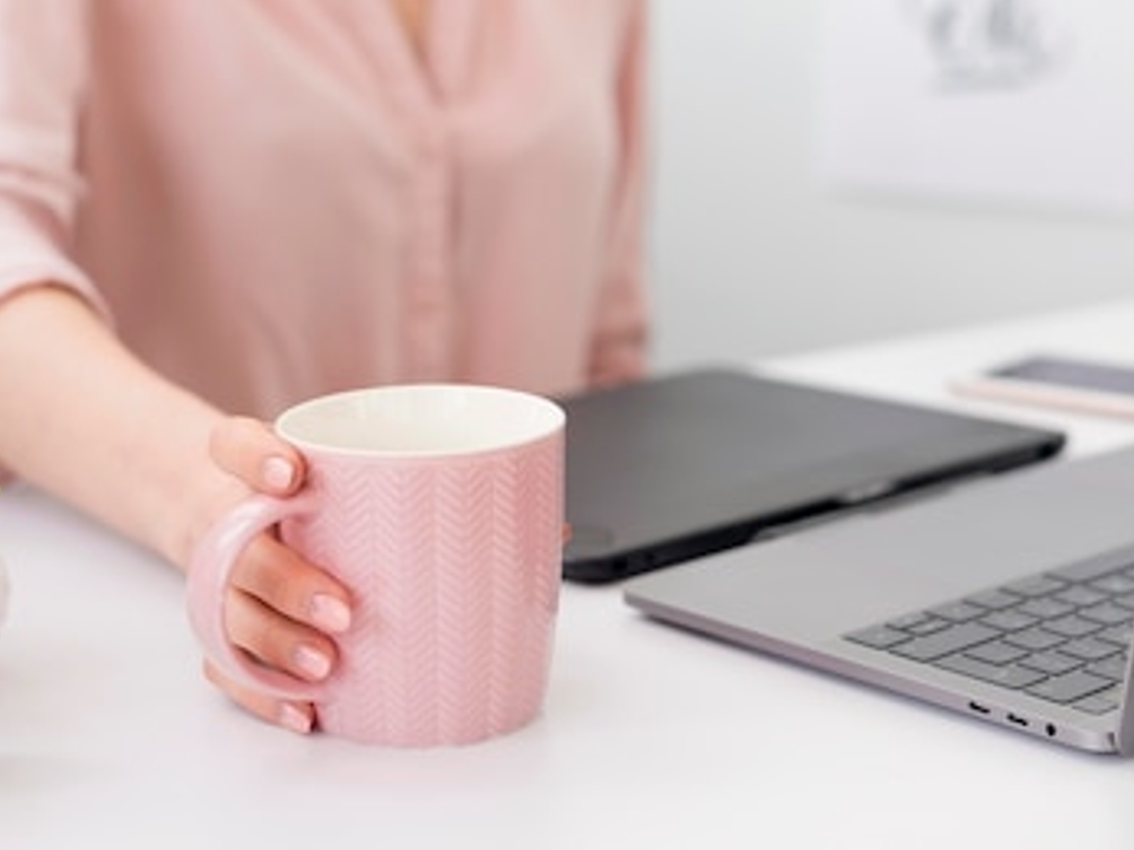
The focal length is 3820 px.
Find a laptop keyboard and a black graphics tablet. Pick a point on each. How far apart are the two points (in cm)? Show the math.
Laptop keyboard: at (1031, 635), depth ≈ 128.8 cm
Black graphics tablet: at (750, 462), depth ≈ 153.5 cm
Difference across the image ≈ 10.2 cm
Depth difference = 153.5 - 128.8 = 24.7 cm
Distance = √(difference across the image² + depth difference²) = √(10.2² + 24.7²) = 26.7 cm
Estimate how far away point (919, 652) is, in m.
1.275
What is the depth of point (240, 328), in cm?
189.0
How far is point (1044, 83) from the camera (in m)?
2.172
